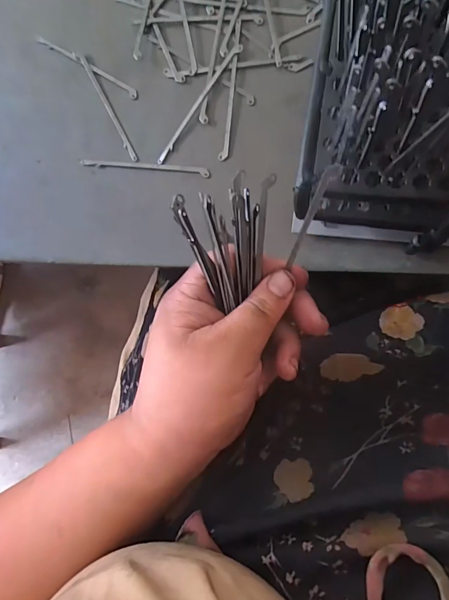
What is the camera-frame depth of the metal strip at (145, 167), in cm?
32.1
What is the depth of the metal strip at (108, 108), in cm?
32.7
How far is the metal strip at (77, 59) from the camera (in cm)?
33.0
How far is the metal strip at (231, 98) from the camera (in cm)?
30.8
